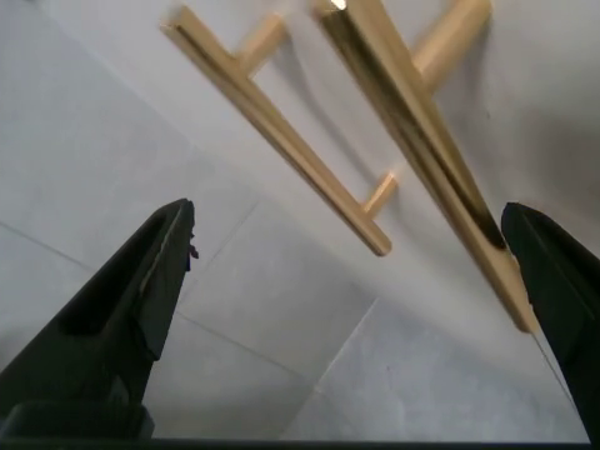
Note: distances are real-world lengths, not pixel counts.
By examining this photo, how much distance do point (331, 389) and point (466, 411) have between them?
268mm

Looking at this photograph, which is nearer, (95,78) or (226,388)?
(95,78)

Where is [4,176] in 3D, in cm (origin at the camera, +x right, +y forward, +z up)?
(-31.1, 44.5, 5.1)

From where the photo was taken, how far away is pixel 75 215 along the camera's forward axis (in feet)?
1.61

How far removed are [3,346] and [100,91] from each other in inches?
12.79

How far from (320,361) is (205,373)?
0.739 feet

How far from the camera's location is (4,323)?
0.49 m

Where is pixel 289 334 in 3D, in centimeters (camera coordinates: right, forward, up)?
(-1.6, 71.7, -19.2)

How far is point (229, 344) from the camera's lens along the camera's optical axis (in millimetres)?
662

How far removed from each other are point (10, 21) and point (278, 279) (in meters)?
0.46

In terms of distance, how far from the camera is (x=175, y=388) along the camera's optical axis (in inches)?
25.30

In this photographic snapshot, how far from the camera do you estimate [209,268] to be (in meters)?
0.60

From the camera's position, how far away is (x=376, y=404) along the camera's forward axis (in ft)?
2.48

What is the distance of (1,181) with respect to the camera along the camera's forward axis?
0.45 metres

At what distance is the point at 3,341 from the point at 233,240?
11.75 inches

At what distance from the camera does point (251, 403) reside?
2.403 ft

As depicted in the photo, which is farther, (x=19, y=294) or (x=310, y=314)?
(x=310, y=314)

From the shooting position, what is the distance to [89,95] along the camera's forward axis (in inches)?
17.88

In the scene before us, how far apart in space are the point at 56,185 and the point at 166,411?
1.277 feet

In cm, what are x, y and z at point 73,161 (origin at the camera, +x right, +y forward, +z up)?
(-25.3, 47.0, 7.1)
